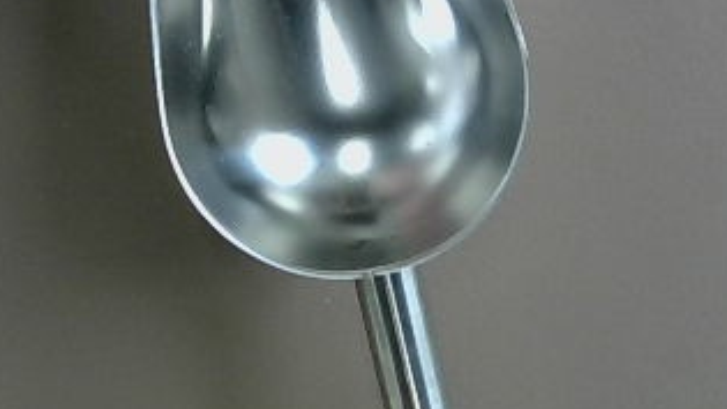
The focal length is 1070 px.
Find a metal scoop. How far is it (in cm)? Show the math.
Position in the image: (340, 54)
Endpoints: (173, 164), (521, 139)
Span in pixels = √((521 − 173)² + (164 − 139)²) = 349 px
Physical span ≈ 9.2 cm
Distance = focal length × physical span / span in pixels = 1070 × 9.2 / 349 = 28.2 cm
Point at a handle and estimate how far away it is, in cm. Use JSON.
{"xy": [391, 296], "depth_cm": 28.9}
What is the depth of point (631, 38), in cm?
32.2
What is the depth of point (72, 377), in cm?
34.3
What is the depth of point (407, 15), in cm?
28.9
